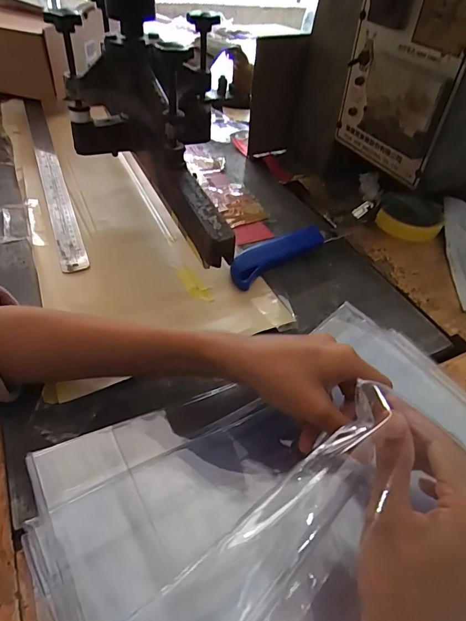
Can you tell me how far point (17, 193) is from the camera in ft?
1.583

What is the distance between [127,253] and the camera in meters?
0.418

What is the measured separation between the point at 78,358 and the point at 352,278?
12.02 inches

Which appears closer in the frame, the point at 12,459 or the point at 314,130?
the point at 12,459

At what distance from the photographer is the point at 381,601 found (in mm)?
175

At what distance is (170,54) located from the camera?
307 mm

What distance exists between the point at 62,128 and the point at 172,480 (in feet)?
2.111

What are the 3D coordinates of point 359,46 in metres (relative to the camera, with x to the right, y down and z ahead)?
(0.143, -0.299, 0.433)

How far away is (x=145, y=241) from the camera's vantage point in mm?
436

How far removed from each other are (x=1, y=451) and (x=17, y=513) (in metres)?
0.045

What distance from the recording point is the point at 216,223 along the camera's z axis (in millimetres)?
328

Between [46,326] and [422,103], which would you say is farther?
[422,103]

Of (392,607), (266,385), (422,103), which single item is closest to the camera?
(392,607)

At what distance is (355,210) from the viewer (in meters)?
0.526

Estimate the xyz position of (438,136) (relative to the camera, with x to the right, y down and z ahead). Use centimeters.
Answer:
(21.2, -18.0, 39.7)

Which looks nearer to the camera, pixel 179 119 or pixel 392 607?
pixel 392 607

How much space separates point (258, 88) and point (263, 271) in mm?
317

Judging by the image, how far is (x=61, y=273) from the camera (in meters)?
0.395

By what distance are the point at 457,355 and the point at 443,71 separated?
27.0 cm

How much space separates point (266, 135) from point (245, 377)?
19.36 inches

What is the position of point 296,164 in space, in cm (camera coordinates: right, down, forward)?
(10.8, -24.8, 64.9)

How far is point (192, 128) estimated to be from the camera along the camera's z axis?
365 millimetres

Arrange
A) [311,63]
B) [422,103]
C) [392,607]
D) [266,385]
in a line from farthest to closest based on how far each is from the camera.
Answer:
[311,63] > [422,103] > [266,385] > [392,607]
